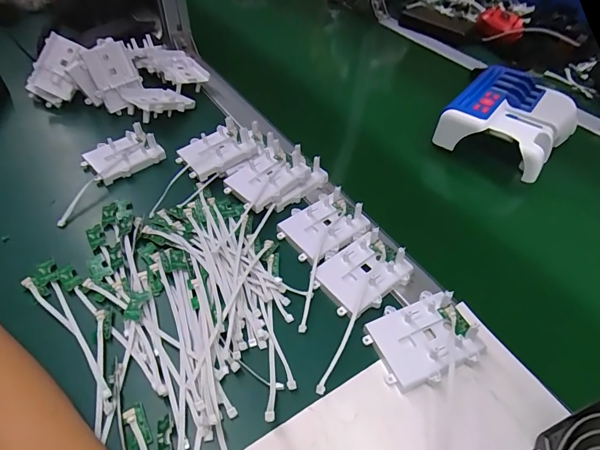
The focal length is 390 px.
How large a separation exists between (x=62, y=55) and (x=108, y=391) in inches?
18.55

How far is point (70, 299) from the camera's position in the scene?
35.0cm

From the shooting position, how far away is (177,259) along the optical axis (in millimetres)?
368

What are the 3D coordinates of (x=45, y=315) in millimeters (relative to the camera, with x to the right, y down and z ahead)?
(-219, 78, 332)

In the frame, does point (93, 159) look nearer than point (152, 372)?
No

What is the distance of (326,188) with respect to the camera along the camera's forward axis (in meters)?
0.45

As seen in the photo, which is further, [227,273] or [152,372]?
[227,273]

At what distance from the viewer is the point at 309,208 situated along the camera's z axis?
0.41 m

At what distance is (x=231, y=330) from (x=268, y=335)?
0.106 ft

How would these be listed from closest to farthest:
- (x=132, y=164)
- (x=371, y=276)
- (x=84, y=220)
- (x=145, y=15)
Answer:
(x=371, y=276) < (x=84, y=220) < (x=132, y=164) < (x=145, y=15)

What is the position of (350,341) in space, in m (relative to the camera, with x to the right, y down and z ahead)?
(0.042, 0.098, 0.324)

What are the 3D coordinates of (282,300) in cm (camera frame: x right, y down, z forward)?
(-1.6, 6.9, 35.4)

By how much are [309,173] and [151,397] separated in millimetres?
271

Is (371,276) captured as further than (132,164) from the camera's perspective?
No

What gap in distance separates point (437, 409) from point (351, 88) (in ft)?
2.96

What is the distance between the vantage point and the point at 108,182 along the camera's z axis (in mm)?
453

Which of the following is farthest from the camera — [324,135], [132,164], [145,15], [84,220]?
[324,135]

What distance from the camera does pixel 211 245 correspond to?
1.255 ft

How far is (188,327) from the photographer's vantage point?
12.94 inches

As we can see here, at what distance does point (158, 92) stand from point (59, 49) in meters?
0.14

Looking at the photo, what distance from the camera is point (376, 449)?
27.6 centimetres

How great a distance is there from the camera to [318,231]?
1.308ft

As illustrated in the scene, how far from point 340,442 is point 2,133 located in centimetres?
53.5
